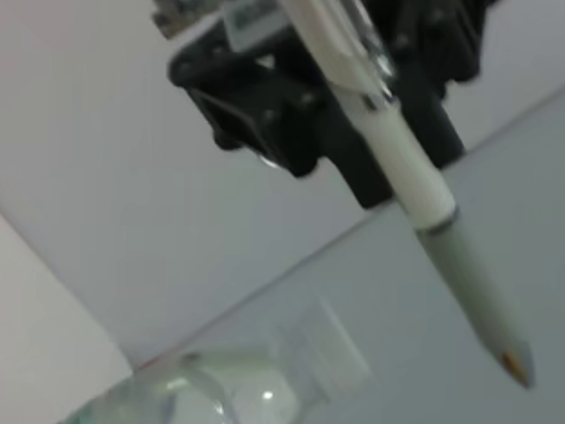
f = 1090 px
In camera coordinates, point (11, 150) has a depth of 85.3 cm.
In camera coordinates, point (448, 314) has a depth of 78.2 cm.
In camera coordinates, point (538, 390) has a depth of 67.7 cm.
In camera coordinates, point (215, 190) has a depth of 89.7 cm.
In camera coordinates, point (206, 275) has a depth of 92.6 cm.
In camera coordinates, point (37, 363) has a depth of 70.9 cm.
